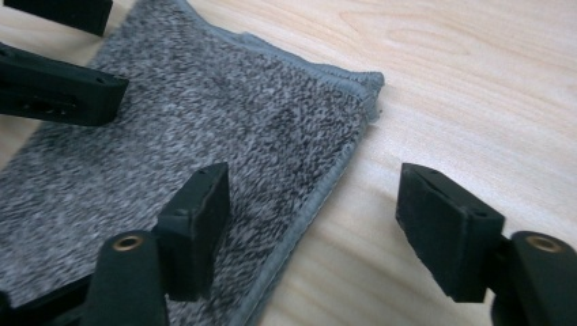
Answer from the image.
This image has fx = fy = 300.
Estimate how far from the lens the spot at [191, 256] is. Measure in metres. 0.063 m.
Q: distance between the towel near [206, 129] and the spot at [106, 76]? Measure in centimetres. 4.7 cm.
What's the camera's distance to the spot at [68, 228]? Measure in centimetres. 12.0 cm.
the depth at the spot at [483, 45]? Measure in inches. 5.1 in.
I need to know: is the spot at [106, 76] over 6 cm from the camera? Yes.
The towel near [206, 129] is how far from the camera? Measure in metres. 0.125 m.
